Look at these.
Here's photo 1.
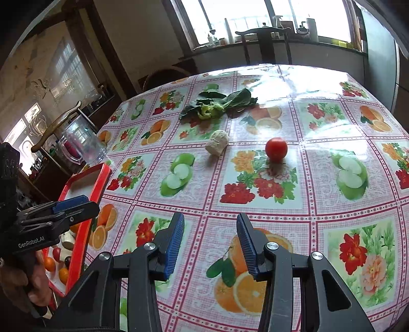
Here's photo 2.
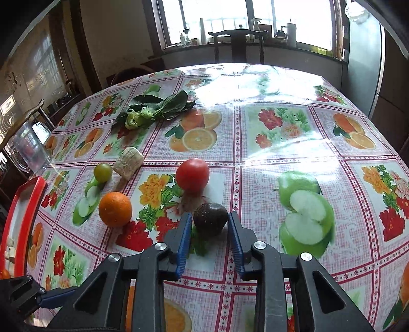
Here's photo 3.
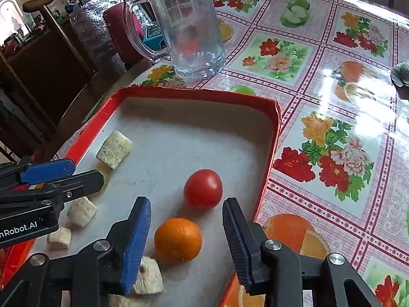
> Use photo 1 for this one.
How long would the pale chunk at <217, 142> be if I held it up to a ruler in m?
Approx. 0.041m
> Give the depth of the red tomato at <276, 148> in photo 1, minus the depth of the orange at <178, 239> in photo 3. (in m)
0.043m
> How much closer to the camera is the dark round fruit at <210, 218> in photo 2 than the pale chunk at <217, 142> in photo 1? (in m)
0.113m
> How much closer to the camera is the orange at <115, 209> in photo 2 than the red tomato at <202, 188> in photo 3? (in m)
0.047m
